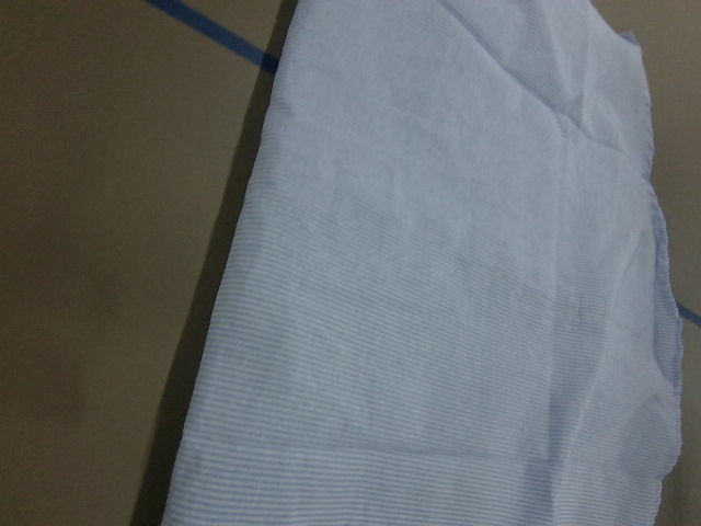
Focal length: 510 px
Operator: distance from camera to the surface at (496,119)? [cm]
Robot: 34.2 centimetres
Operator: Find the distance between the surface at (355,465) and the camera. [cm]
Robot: 24.4 centimetres
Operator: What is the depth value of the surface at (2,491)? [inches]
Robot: 7.0 inches
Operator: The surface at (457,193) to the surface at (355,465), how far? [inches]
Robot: 6.6 inches
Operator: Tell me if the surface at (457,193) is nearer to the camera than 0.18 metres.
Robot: no
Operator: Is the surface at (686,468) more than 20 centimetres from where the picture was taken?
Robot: yes
